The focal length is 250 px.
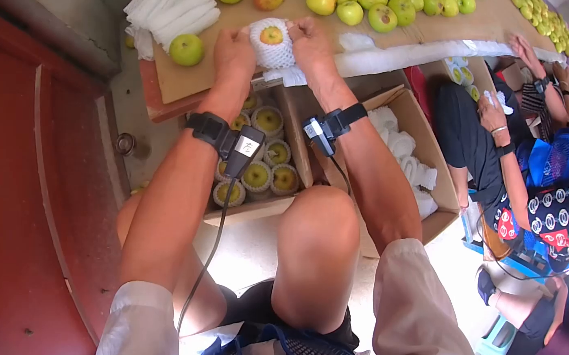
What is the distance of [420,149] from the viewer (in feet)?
2.22

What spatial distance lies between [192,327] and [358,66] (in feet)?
1.81

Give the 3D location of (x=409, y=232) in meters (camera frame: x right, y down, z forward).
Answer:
(0.174, 0.072, 0.307)

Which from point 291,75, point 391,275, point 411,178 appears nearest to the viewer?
point 391,275

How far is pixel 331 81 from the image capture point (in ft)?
1.07

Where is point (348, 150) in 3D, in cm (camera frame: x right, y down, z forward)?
(9.1, -3.8, 34.5)

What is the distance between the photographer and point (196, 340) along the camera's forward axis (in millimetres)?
342

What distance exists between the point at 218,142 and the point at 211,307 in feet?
0.94

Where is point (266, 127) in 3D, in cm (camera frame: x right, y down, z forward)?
(-4.6, -13.4, 66.3)

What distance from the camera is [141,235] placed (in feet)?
0.73

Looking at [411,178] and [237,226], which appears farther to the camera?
[237,226]

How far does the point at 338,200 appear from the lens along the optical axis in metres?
0.29

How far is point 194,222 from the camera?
0.27 m

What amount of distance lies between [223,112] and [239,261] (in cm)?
63.7

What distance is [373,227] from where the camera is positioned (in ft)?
1.11

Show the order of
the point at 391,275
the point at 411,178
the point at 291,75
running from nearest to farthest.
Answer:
the point at 391,275 → the point at 291,75 → the point at 411,178

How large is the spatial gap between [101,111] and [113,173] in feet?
0.79

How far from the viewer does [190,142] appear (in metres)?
0.27

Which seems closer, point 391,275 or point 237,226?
point 391,275

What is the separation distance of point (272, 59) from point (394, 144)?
0.44 metres

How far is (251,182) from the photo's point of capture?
64.5 cm

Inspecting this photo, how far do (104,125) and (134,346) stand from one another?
2.681ft

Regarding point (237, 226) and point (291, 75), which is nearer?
point (291, 75)
